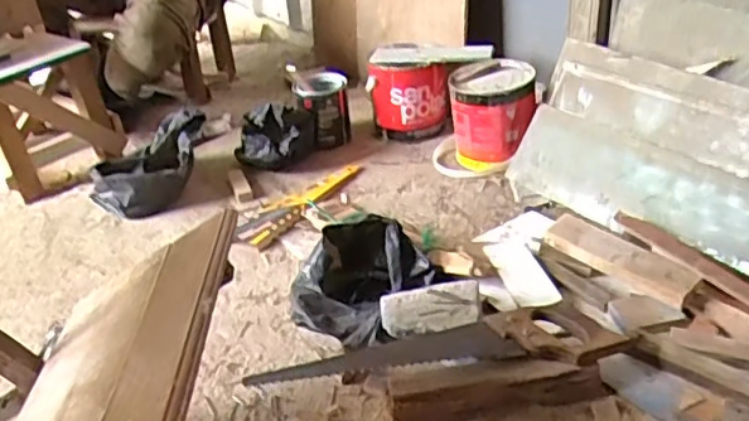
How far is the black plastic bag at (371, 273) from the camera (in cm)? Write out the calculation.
Endpoints: (296, 325), (400, 222)
Real size ~ 19.9 cm
Apparent size = sqrt((400 - 296)**2 + (325 - 222)**2) = 146 px
Focal length ~ 720 px
Distance from the camera = focal length * real size / apparent size = 720 * 19.9 / 146 = 98.1 cm
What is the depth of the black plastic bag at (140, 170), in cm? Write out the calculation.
Endpoints: (89, 197), (206, 116)
Real size ~ 26.0 cm
Apparent size = sqrt((206 - 89)**2 + (197 - 116)**2) = 142 px
Distance from the camera = focal length * real size / apparent size = 720 * 26.0 / 142 = 131.8 cm
